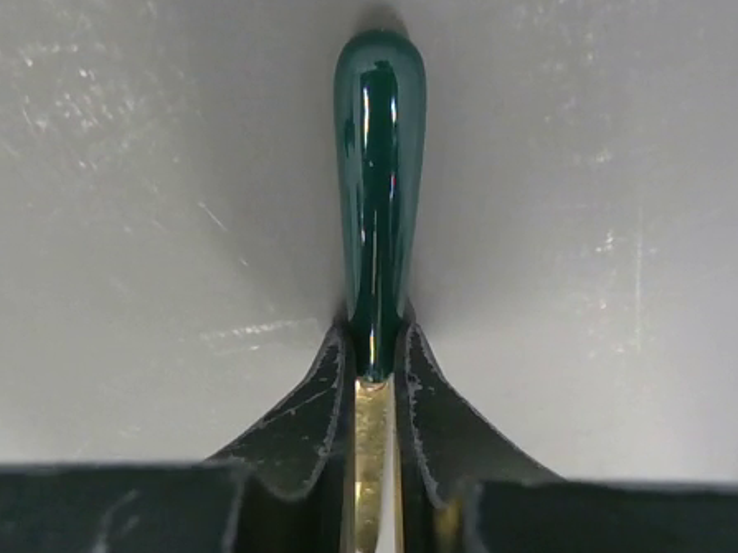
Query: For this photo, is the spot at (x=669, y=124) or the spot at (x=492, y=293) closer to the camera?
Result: The spot at (x=669, y=124).
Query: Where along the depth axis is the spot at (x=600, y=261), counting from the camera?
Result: 135 mm.
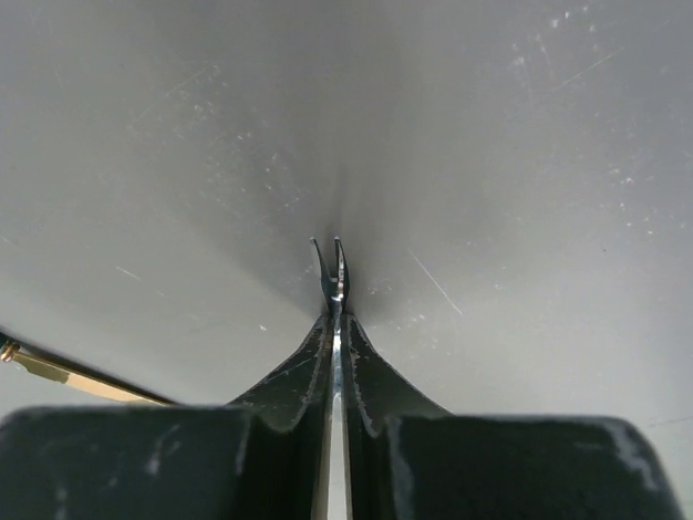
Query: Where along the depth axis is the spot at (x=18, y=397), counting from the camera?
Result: 202 mm.
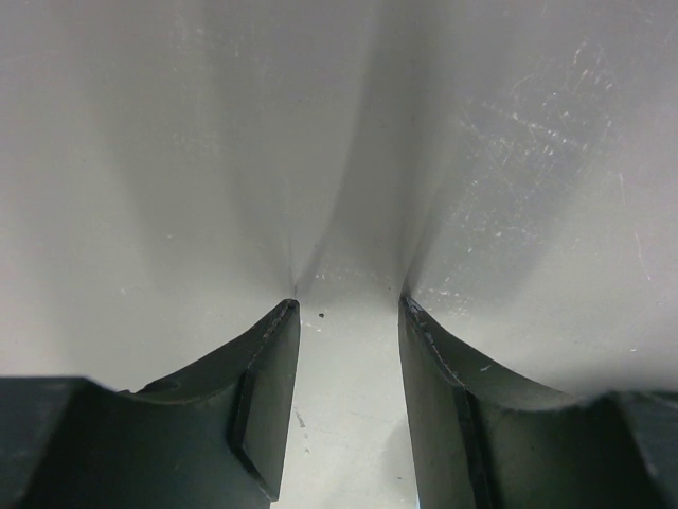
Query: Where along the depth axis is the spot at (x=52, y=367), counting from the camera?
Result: 208 mm.
